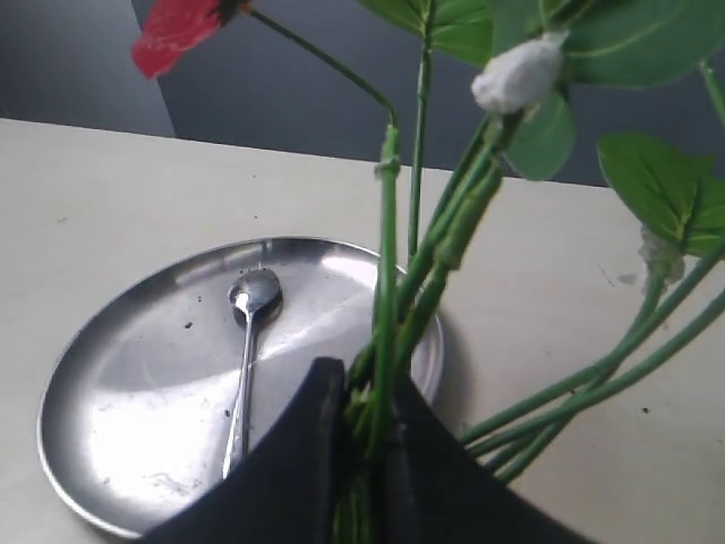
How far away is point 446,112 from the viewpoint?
2.670 feet

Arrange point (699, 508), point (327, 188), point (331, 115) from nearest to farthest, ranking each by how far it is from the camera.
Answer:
point (699, 508) < point (327, 188) < point (331, 115)

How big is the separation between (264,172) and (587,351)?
387 mm

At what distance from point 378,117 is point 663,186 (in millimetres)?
728

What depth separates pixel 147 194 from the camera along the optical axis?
1.948 feet

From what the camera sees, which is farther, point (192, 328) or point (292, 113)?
point (292, 113)

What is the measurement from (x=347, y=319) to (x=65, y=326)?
8.44 inches

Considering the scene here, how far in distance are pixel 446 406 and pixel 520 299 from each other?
0.116m

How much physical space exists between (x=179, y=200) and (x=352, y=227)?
7.61 inches

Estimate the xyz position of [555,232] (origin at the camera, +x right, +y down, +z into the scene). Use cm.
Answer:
(16.7, -1.4, 48.2)

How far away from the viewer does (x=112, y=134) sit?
739 millimetres

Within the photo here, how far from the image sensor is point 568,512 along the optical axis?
278 mm

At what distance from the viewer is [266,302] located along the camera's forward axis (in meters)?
0.412

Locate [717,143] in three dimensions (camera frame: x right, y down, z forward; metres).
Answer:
(0.454, -0.134, 0.717)

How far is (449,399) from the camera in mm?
342

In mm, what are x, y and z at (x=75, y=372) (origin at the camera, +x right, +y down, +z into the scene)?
(-188, 81, 371)

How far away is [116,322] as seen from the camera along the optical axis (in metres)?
0.409

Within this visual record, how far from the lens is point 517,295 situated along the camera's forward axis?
1.374 feet

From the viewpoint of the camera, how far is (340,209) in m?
0.541

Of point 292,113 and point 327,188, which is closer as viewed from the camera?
point 327,188

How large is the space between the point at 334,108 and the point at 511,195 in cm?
42.4

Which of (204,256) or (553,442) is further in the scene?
(204,256)

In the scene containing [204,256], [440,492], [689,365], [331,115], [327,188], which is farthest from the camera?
[331,115]
